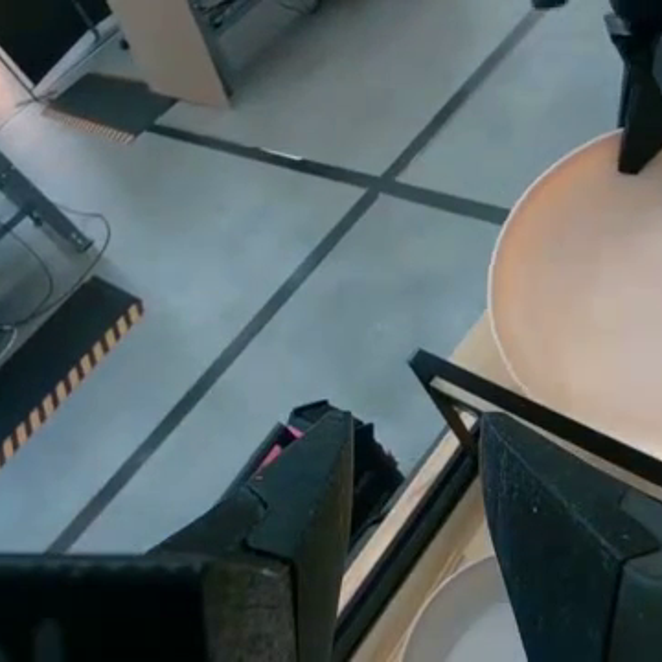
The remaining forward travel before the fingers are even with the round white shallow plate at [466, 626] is 22.7 cm.
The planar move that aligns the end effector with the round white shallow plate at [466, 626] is 5.7 cm right and 27.9 cm down.
